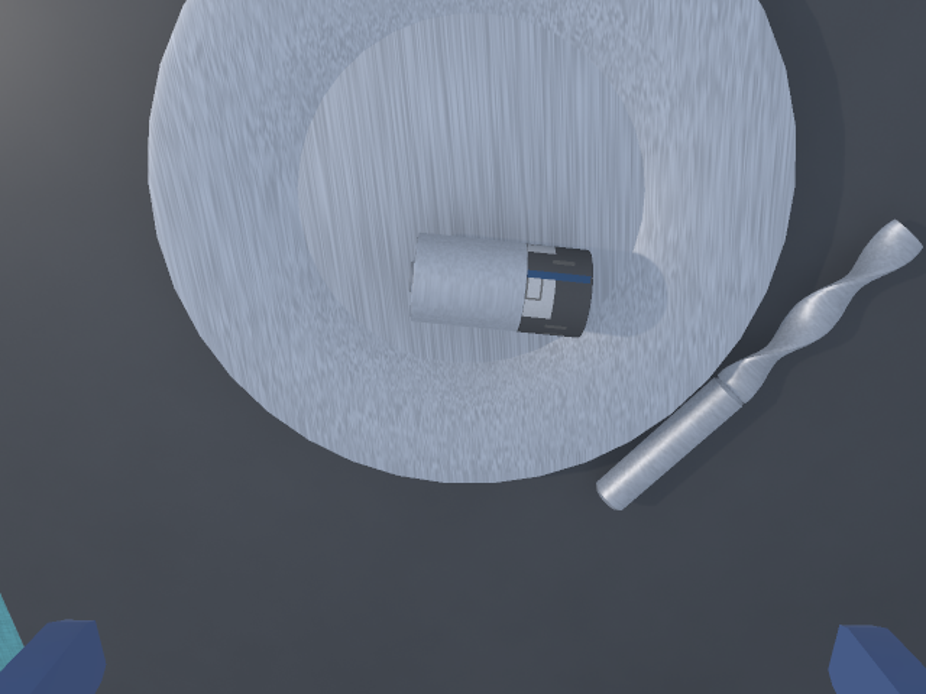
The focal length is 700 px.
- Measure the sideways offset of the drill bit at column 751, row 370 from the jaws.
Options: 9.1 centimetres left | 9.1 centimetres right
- 9.1 centimetres right
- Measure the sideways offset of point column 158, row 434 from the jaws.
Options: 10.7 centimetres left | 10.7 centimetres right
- 10.7 centimetres left
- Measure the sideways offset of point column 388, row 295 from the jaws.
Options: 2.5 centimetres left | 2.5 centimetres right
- 2.5 centimetres left
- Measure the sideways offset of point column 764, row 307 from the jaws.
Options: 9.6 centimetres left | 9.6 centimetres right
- 9.6 centimetres right
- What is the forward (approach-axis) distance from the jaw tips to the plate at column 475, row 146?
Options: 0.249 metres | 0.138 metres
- 0.138 metres
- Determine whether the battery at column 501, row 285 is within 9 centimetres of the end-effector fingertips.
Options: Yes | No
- No
